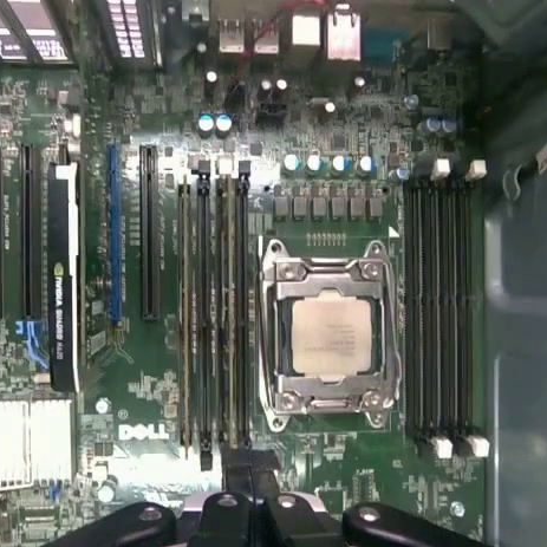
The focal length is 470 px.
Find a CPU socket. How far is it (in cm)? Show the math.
Position in the image: (329, 353)
Edges: (329, 258), (329, 412)
Size in pixels = 412 - 258 = 154 px
Actual size ≈ 8.3 cm
Distance = focal length · actual size / size in pixels = 470 · 8.3 / 154 = 25.3 cm
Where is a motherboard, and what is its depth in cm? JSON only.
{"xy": [178, 268], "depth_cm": 25.0}
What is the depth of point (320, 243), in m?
0.256
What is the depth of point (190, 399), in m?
0.248
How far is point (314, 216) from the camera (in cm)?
25.2
